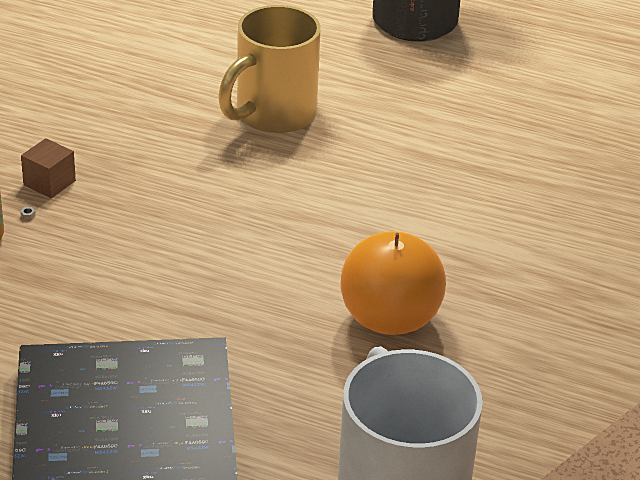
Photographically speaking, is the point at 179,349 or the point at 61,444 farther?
the point at 179,349

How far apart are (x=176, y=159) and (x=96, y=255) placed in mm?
132

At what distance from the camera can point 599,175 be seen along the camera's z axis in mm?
1341

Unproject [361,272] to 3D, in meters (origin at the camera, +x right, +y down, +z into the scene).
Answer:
(0.028, 0.022, 1.148)

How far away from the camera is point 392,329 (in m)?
1.157

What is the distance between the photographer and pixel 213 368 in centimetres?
112.4

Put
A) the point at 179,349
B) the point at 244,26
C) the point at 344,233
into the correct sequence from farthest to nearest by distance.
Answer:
the point at 244,26
the point at 344,233
the point at 179,349

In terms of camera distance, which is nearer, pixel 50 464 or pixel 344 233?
pixel 50 464

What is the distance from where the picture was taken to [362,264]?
45.30 inches

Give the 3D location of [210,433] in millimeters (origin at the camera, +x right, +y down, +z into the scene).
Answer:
(-70, 124, 1077)

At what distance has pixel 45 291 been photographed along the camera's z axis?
1206mm

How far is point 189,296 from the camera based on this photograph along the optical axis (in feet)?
3.964

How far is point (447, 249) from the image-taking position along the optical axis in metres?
1.261

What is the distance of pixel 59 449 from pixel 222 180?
1.064 feet

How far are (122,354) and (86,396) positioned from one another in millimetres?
46

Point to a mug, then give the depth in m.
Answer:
(274,72), 1.333 m

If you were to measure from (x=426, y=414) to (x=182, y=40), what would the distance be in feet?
1.803

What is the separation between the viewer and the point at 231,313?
119.6 centimetres
